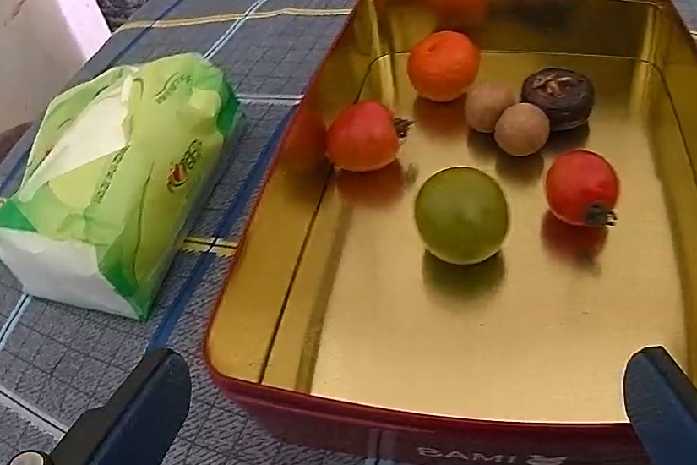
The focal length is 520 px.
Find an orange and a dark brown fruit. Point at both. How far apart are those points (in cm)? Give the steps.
Orange: pixel (442, 63), depth ~ 25.8 cm
Dark brown fruit: pixel (563, 94), depth ~ 24.0 cm
Offset across the image ~ 6.1 cm
Depth offset = 25.8 - 24.0 = 1.8 cm
Distance = sqrt(offset across the image**2 + depth offset**2) = sqrt(6.1**2 + 1.8**2) = 6.4 cm
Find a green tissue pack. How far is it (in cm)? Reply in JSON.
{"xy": [127, 159], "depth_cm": 19.4}
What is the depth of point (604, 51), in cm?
28.8
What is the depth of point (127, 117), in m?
0.216
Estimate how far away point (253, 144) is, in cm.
27.7
